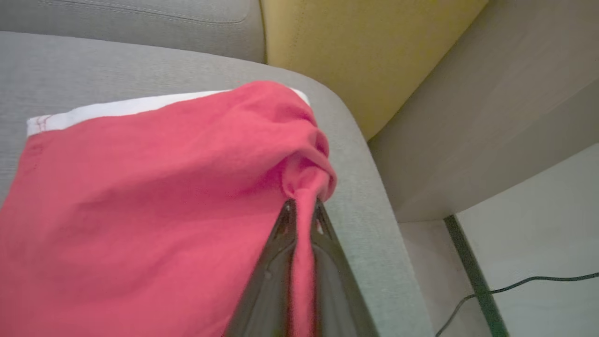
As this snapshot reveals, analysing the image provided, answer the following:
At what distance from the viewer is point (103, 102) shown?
18.9cm

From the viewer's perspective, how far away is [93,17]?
0.318 m

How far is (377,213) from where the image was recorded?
0.718 feet

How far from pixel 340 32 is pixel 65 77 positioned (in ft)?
1.105

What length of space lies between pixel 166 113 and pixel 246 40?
1.022 ft

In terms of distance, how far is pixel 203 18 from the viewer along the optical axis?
1.210 feet

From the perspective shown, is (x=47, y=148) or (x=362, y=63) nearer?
(x=47, y=148)

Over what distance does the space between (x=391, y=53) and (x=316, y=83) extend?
0.501 feet

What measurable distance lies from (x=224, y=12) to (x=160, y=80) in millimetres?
253

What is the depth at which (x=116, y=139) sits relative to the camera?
0.156m

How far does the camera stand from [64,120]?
0.169 meters

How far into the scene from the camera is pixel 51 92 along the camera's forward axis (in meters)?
0.180

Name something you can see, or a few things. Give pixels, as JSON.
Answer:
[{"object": "black cord", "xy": [555, 279]}]

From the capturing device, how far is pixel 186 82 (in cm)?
23.4

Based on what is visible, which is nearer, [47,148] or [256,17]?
[47,148]

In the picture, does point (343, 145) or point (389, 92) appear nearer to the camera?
point (343, 145)

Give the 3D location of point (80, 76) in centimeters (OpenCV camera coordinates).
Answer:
(-19.5, -9.8, 19.6)

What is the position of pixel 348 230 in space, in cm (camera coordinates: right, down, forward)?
(4.2, 3.7, 19.6)
